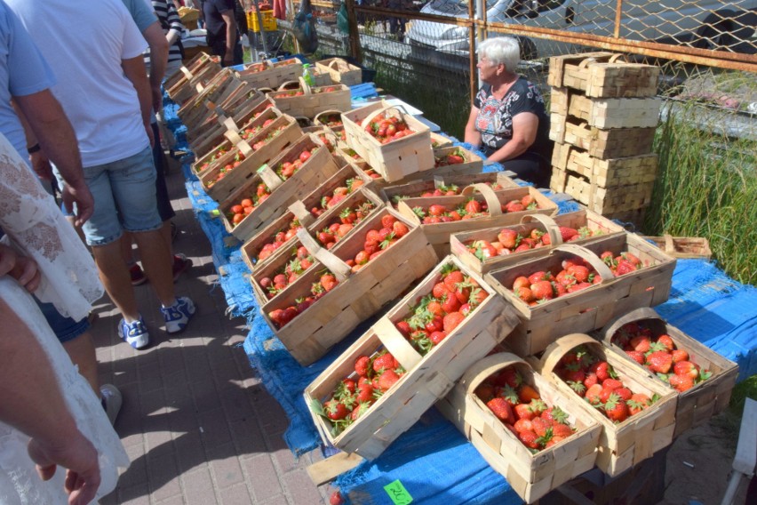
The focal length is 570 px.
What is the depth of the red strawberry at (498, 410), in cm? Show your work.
Endpoints: (492, 398), (514, 422)
Real size ≈ 10.3 cm
Size in the image = √((514 − 492)² + (422 − 398)²) = 33 px
Depth = focal length × real size / size in the image = 570 × 10.3 / 33 = 177.9 cm
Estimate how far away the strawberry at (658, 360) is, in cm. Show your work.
Endpoints: (646, 361), (673, 361)
Real size ≈ 9.1 cm
Size in the image = 673 − 646 = 27 px
Depth = focal length × real size / size in the image = 570 × 9.1 / 27 = 192.1 cm
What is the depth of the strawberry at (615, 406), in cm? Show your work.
Endpoints: (616, 393), (616, 422)
Real size ≈ 8.8 cm
Size in the image = 422 − 393 = 29 px
Depth = focal length × real size / size in the image = 570 × 8.8 / 29 = 173.0 cm
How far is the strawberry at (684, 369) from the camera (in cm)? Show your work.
Endpoints: (673, 367), (699, 371)
Real size ≈ 8.9 cm
Size in the image = √((699 − 673)² + (371 − 367)²) = 26 px
Depth = focal length × real size / size in the image = 570 × 8.9 / 26 = 195.1 cm
